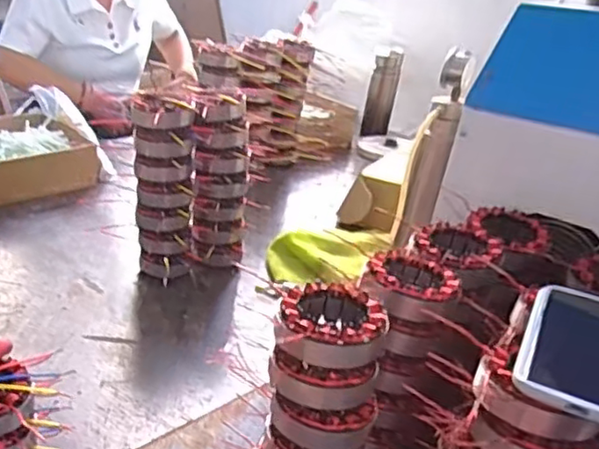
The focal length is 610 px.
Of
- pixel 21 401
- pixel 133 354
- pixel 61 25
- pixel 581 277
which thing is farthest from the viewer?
pixel 61 25

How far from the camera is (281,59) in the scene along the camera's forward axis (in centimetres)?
133.9

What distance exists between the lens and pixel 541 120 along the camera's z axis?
758mm

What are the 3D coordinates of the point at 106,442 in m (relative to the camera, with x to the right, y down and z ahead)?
(-0.205, 0.232, 0.602)

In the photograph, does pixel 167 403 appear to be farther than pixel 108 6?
No

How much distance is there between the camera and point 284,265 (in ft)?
3.37

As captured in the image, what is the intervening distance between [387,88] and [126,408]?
124.8 centimetres

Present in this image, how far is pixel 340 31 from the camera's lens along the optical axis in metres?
1.85

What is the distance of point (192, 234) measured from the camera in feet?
3.15

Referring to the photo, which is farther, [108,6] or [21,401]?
[108,6]

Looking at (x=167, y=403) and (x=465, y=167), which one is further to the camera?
(x=465, y=167)

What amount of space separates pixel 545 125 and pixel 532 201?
0.08 meters

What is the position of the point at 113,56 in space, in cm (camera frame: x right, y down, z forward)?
(-48.9, -42.9, 161.3)

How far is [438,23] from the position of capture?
2311mm

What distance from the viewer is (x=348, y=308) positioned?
20.71 inches

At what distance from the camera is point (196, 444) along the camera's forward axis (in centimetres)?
62.9

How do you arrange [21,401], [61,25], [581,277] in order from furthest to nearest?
[61,25], [581,277], [21,401]

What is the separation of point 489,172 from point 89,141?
2.545 feet

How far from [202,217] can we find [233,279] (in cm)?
11.6

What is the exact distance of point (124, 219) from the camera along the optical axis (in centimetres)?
110.8

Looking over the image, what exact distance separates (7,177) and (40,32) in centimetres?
50.5

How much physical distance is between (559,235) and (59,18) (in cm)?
125.5

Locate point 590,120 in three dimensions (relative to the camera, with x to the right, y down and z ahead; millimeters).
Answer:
(291, -98, 747)
